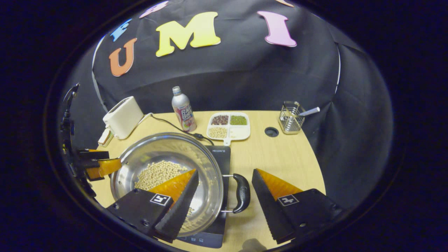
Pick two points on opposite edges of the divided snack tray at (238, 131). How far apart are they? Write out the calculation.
Real size ≈ 16.3 cm
Edge pixels: (207, 128), (250, 128)
Apparent size = 250 - 207 = 43 px
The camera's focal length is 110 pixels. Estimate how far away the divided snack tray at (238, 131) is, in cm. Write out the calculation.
Distance = focal length × real size / apparent size = 110 × 16.3 / 43 = 41.7 cm
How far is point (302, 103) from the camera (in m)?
0.56
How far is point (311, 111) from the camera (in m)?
0.28
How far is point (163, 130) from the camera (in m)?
0.47
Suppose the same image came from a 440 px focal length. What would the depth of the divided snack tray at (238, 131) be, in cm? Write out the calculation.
Distance = focal length × real size / apparent size = 440 × 16.3 / 43 = 166.8 cm
